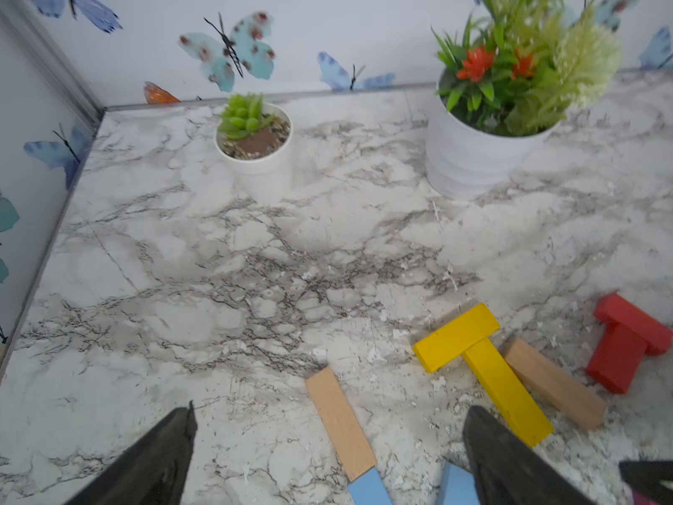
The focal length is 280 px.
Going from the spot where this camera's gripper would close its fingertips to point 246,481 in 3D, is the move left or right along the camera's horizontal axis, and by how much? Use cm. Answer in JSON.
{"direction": "left", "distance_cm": 8.1}

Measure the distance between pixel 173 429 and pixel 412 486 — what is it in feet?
0.880

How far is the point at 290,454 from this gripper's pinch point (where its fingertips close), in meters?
0.224

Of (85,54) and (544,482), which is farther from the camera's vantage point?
(85,54)

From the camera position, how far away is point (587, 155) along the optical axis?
17.18 inches

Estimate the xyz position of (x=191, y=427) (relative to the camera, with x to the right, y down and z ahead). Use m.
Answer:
(-0.048, 0.054, 0.090)

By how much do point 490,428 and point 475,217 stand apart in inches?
13.74

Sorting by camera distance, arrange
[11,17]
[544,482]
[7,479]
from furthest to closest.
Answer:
[11,17]
[7,479]
[544,482]

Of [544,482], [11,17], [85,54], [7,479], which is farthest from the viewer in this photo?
[85,54]

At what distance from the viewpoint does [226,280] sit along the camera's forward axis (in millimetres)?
344

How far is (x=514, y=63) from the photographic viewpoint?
10.46 inches

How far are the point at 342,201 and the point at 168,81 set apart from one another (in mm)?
377

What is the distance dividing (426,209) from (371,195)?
7.7 cm

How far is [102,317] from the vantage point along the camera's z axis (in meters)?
0.322

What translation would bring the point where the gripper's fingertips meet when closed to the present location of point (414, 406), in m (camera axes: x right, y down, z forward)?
(0.084, 0.096, 0.197)

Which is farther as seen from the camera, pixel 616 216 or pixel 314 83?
pixel 314 83

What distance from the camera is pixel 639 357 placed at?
0.984 feet

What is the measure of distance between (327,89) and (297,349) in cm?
43.3

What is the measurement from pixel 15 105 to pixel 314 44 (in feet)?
1.478

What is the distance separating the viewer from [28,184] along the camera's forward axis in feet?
1.326

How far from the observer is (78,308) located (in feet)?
1.069

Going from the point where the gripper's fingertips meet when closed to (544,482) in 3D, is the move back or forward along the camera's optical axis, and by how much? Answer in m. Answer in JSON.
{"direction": "back", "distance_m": 0.029}

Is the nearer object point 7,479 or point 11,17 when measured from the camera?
point 7,479

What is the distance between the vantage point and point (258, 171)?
32.9cm

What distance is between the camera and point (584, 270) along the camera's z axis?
1.180 feet

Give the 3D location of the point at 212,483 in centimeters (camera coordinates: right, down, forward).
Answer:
(-11.8, 20.5, 25.8)

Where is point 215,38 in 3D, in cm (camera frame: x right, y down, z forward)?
(-19.0, -31.2, 43.7)
